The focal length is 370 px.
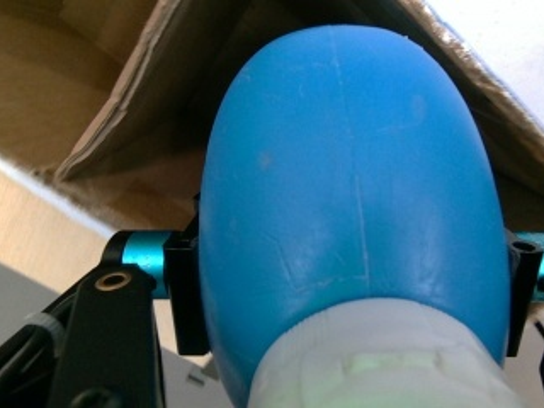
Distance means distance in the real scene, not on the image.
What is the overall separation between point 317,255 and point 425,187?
24 mm

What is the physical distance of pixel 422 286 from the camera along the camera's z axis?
64 mm

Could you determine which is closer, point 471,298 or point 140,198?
point 471,298

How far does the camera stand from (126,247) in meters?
0.088

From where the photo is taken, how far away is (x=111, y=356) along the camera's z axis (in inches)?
2.28

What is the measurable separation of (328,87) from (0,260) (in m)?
0.350

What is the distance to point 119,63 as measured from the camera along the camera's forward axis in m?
0.250

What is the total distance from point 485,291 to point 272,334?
0.132ft

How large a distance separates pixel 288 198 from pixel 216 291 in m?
0.023

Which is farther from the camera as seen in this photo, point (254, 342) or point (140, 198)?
point (140, 198)

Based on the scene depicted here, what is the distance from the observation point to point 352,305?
0.062 m

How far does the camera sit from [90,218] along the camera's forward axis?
88 millimetres

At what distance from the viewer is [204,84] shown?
254 millimetres

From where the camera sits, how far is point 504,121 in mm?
101

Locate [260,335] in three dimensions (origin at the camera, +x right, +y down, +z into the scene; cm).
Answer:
(-0.2, 2.4, 6.7)

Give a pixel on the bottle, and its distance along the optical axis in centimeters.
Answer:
(351, 170), 6.9 centimeters

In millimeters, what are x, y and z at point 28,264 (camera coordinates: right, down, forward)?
(-202, 50, 323)
